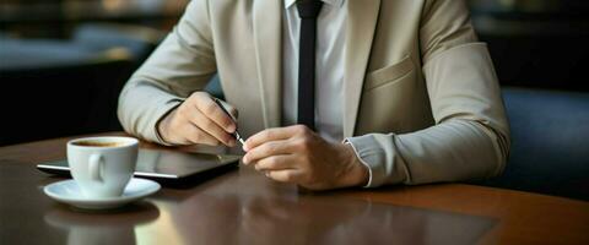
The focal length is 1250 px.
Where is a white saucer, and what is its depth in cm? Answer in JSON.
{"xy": [100, 203], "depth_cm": 146.2}
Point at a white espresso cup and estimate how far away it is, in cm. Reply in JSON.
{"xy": [102, 164], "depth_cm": 146.3}
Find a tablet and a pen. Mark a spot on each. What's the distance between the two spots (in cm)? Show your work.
Tablet: at (162, 164), depth ≈ 169.0 cm
Pen: at (231, 116), depth ≈ 177.1 cm
Gap in the image plane ≈ 11.0 cm
Depth gap = 177.1 - 169.0 = 8.1 cm
Straight-line distance = √(gap in the image plane² + depth gap²) = √(11.0² + 8.1²) = 13.7 cm
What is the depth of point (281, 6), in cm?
202.4
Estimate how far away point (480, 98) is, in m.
1.815
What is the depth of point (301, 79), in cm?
199.6
